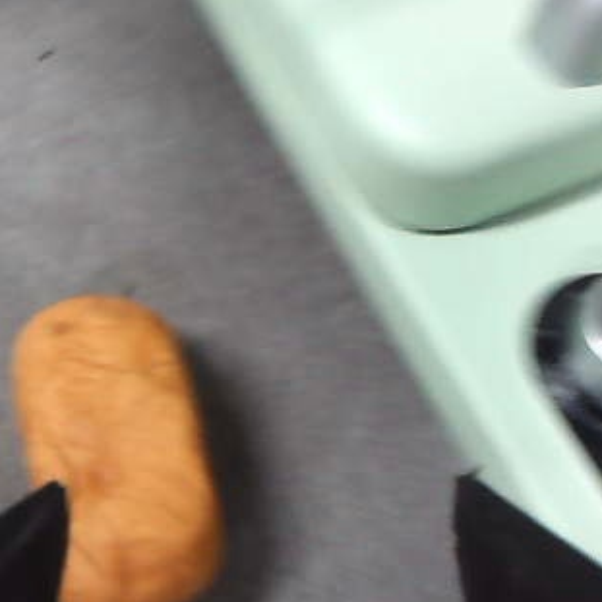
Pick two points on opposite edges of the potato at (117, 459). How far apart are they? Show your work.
Physical span: about 4.3 cm
Edges: (33, 479), (201, 441)
Span in the image = sqrt((201 - 33)^2 + (479 - 441)^2) = 172 px
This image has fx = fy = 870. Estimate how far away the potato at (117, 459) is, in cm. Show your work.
Distance from the camera = focal length * physical span / span in the image = 870 * 4.3 / 172 = 21.8 cm
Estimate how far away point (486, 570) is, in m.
0.11
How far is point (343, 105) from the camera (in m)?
0.23
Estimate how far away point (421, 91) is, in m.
0.23
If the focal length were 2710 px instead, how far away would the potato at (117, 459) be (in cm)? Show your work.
Distance from the camera = focal length * physical span / span in the image = 2710 * 4.3 / 172 = 67.8 cm
